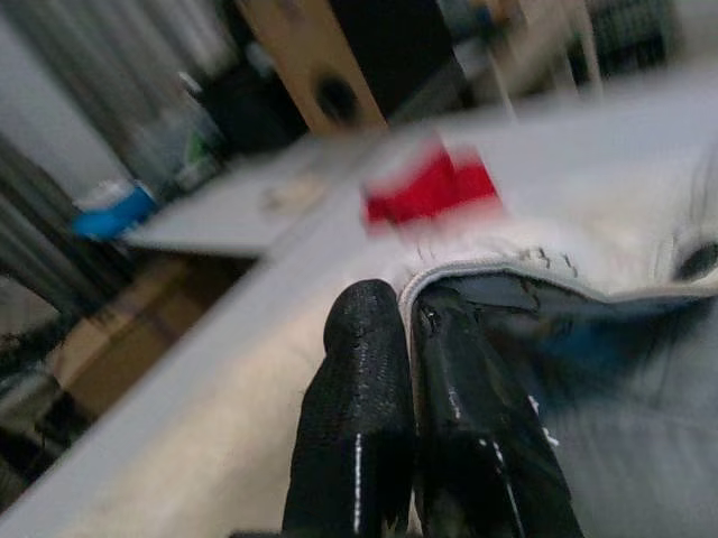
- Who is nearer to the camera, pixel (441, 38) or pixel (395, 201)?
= pixel (395, 201)
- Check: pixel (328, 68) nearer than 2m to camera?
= Yep.
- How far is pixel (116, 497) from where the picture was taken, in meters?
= 0.373
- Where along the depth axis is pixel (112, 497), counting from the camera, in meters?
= 0.375
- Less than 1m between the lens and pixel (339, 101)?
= Yep.
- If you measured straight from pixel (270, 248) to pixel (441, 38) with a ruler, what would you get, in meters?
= 0.545
